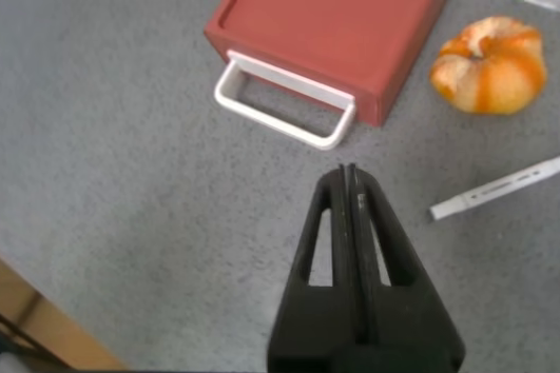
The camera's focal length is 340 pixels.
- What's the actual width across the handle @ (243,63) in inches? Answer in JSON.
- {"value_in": 2.3}
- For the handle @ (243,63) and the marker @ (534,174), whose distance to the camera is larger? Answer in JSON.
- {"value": "handle"}
